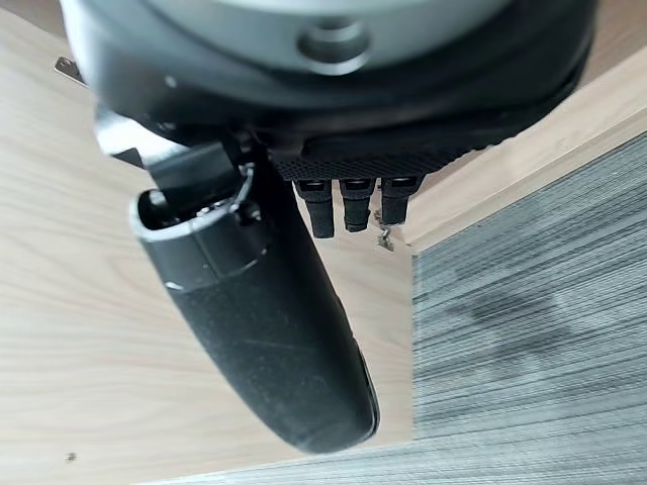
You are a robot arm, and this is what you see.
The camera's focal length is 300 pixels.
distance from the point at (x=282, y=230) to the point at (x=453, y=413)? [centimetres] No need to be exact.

68 cm

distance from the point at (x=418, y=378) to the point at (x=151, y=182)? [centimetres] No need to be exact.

63 cm

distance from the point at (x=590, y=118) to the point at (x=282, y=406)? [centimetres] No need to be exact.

69 cm

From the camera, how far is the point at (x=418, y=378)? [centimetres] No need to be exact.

67 cm

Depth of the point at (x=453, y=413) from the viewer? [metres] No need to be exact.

0.60 m

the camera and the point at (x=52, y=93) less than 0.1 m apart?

no

